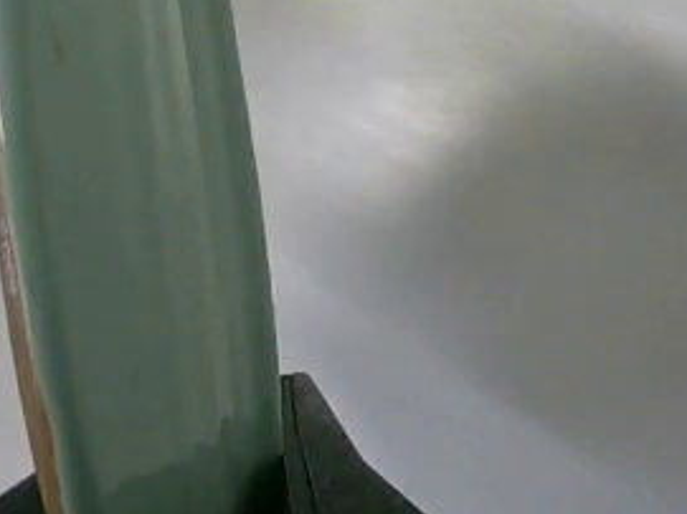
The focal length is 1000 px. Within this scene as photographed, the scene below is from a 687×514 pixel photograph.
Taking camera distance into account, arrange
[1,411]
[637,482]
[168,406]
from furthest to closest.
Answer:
[1,411] > [637,482] > [168,406]

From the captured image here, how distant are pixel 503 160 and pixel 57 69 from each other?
24.9cm

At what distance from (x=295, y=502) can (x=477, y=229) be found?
225mm

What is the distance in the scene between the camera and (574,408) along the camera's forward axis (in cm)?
29.4

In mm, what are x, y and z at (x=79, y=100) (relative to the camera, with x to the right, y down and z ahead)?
(-20, -12, 73)

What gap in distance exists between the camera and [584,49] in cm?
30.1

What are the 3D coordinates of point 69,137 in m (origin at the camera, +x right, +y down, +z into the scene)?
(-0.020, -0.009, 0.072)

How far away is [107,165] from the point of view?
0.246 ft

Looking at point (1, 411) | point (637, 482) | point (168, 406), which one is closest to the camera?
point (168, 406)

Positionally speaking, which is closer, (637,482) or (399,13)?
(637,482)

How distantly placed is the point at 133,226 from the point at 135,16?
1.8 centimetres

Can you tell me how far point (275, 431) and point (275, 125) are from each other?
0.253 meters

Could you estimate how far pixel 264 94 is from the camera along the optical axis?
13.88 inches

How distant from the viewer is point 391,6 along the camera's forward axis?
13.07 inches

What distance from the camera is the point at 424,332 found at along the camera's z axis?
317mm

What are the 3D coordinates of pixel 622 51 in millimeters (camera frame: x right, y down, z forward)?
(80, -60, 296)

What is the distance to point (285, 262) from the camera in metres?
0.342

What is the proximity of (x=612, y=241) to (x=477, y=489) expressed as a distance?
0.276 ft

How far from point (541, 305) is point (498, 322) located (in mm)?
14

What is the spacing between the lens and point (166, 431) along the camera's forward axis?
0.081m

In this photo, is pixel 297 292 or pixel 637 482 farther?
pixel 297 292

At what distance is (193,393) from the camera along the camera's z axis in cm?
8.5

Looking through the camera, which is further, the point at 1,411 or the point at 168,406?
the point at 1,411
